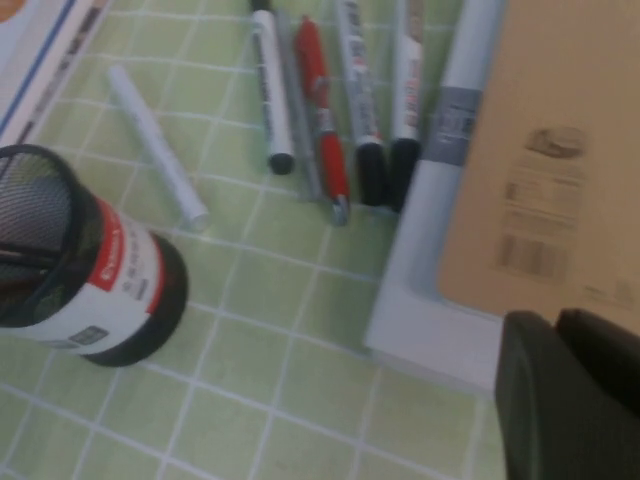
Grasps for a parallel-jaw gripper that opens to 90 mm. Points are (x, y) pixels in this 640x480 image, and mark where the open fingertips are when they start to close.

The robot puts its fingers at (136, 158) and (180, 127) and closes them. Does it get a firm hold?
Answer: Yes

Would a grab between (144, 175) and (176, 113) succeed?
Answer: Yes

